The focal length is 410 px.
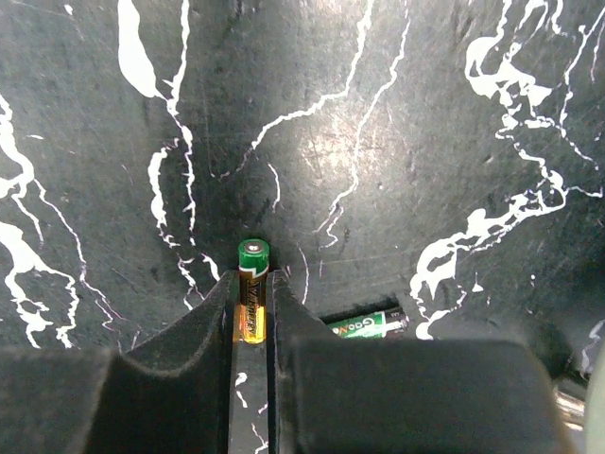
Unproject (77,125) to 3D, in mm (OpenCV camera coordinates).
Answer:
(-67, -30, 117)

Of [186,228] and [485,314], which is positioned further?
[485,314]

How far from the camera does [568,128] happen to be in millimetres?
138

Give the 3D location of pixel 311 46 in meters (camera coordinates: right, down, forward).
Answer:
(0.002, -0.050, 0.115)

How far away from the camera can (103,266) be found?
142 millimetres

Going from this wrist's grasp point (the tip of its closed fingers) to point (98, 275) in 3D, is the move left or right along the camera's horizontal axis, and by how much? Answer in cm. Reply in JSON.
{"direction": "left", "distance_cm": 5.6}

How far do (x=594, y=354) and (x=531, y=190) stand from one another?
102 mm

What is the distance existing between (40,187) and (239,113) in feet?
0.224

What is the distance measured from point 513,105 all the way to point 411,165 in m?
0.035

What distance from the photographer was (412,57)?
0.120 meters

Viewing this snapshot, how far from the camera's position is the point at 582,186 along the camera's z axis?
15.0 centimetres

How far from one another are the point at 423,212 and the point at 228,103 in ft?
0.251

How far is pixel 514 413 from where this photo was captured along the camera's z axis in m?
0.032

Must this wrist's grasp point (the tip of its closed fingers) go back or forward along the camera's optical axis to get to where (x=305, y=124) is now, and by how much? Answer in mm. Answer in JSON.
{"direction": "back", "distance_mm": 22}

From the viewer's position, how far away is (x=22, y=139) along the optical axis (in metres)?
0.117

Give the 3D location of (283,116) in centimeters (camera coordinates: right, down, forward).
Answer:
(-0.6, -3.3, 12.4)

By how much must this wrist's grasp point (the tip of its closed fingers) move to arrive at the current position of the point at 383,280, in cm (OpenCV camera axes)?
(4.9, 0.1, 1.2)

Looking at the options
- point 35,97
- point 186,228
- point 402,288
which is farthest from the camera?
point 402,288

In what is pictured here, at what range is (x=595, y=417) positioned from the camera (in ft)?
0.516

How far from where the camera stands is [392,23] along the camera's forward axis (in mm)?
115

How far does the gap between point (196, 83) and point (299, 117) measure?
0.032 metres

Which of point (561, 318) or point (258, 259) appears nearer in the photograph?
point (258, 259)

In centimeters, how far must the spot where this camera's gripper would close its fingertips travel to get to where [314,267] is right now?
2.3

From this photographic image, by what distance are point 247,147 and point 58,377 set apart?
103 mm

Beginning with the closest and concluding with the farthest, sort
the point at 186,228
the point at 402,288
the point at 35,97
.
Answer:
the point at 35,97 < the point at 186,228 < the point at 402,288

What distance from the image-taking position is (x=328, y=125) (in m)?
0.127

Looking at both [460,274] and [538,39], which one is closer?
[538,39]
